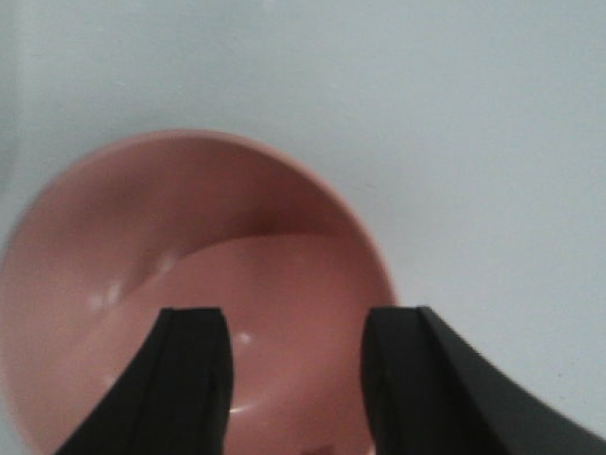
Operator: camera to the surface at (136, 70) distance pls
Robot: 9.6 inches
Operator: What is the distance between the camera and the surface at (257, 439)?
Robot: 8.9 inches
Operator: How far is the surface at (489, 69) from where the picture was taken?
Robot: 9.5 inches
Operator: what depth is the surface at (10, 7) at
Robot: 9.6 inches
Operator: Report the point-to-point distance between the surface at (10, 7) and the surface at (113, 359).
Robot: 6.3 inches
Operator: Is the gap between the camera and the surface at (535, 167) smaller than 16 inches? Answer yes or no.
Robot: yes
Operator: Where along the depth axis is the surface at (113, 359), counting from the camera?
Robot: 9.0 inches
